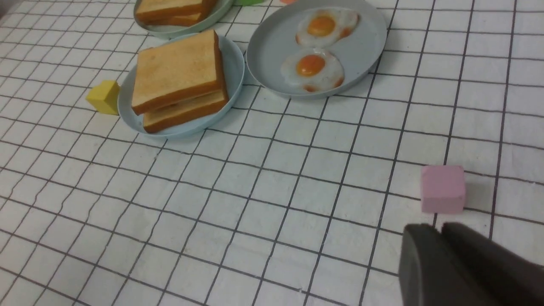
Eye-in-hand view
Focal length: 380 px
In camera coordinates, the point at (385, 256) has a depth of 35.9 centimetres.
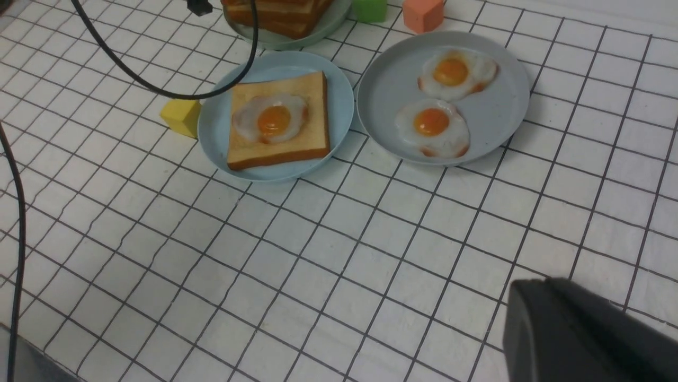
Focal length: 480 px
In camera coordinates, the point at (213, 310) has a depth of 47.5 centimetres.
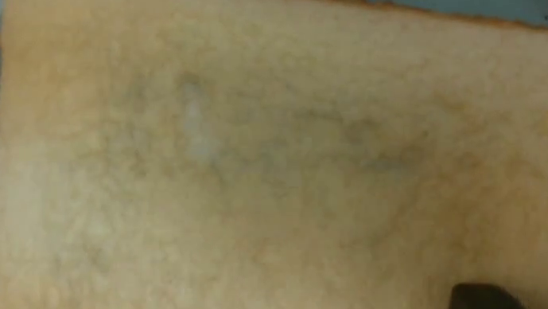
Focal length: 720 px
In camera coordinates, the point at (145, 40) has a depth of 12.3 centimetres.
